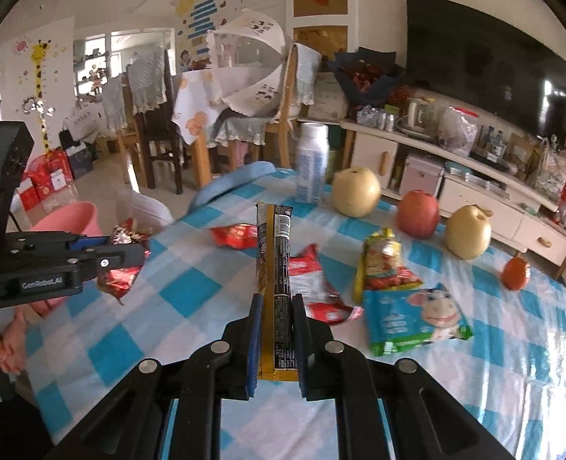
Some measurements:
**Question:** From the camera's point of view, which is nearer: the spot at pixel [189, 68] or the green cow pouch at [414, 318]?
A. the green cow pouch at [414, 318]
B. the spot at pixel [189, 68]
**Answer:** A

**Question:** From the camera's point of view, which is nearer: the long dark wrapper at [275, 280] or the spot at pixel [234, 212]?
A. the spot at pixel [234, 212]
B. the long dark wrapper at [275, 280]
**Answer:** B

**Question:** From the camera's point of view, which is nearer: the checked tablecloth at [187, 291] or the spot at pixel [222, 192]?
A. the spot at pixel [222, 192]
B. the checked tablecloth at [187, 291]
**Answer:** B

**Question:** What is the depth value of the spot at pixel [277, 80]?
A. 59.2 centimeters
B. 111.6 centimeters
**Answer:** B

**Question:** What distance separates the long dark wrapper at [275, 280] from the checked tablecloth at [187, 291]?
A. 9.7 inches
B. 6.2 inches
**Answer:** B

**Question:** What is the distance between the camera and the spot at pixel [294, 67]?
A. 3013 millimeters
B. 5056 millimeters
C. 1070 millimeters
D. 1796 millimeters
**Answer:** C

